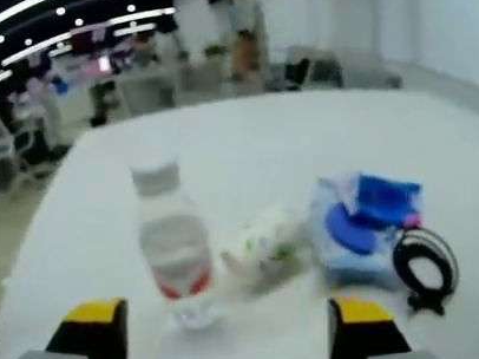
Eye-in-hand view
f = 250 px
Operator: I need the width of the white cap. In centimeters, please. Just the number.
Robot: 2
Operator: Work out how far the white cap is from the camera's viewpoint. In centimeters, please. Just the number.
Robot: 15
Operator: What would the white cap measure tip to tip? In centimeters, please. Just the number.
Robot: 3
